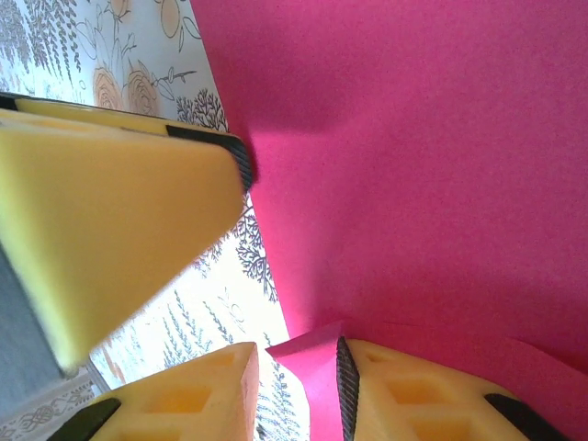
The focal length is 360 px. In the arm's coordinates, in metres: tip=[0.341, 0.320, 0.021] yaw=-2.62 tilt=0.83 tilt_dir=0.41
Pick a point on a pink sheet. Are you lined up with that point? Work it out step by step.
Pink sheet: at (415, 129)
Going straight down, the gripper lands at: (301, 356)
Offset right in the picture ≈ 0.022 m
Offset up in the picture ≈ 0.058 m
Picture right, in the arm's axes = (cos(yaw), sin(yaw)) = (cos(-2.62), sin(-2.62)) = (-0.867, -0.498)
Picture up, in the arm's axes = (-sin(yaw), cos(yaw)) = (0.498, -0.867)
Move = offset right × picture right + offset up × picture up = 0.022 × (-0.867, -0.498) + 0.058 × (0.498, -0.867) = (0.010, -0.061) m
Target = tip + move = (0.341, 0.320) + (0.010, -0.061) = (0.351, 0.259) m
Length of the move = √(0.010² + (-0.061)²) = 0.062 m
Lined up (within 0.02 m)? 0.062 ≥ 0.02, so no
